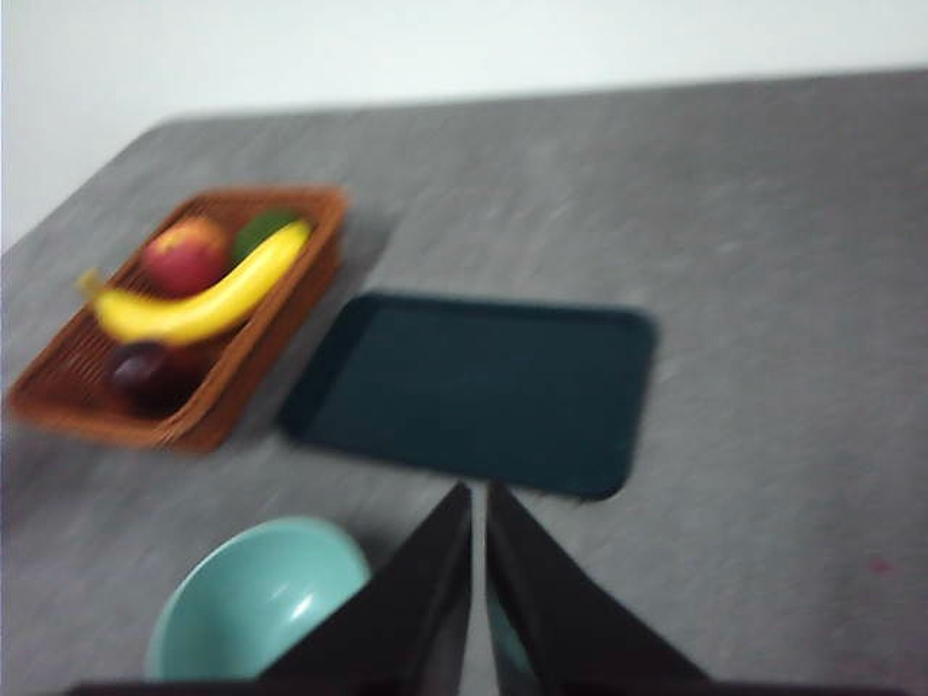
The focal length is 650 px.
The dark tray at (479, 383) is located 35.8cm from the end effector's fingertips.
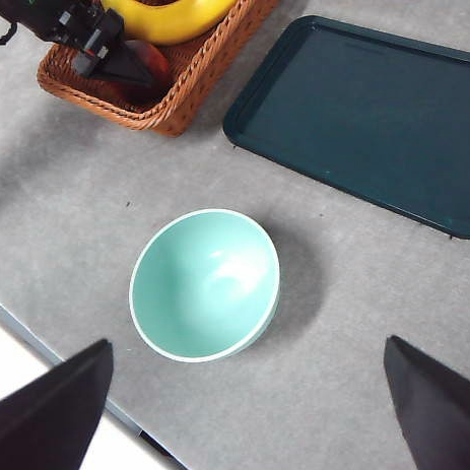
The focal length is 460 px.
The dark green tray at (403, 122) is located 33.7cm from the end effector's fingertips.
